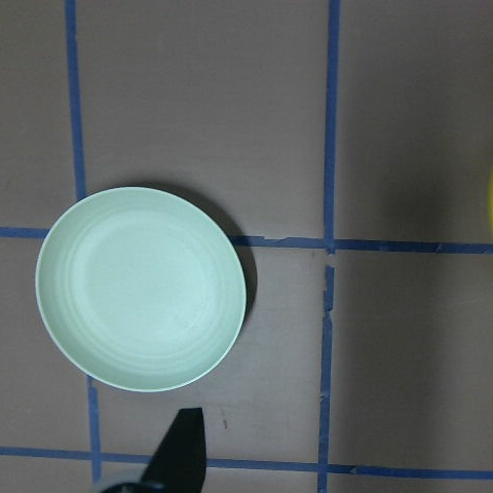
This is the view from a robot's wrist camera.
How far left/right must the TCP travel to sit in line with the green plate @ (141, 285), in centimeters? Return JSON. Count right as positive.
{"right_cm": -18.3}

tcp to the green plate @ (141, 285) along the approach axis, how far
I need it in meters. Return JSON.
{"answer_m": 0.313}

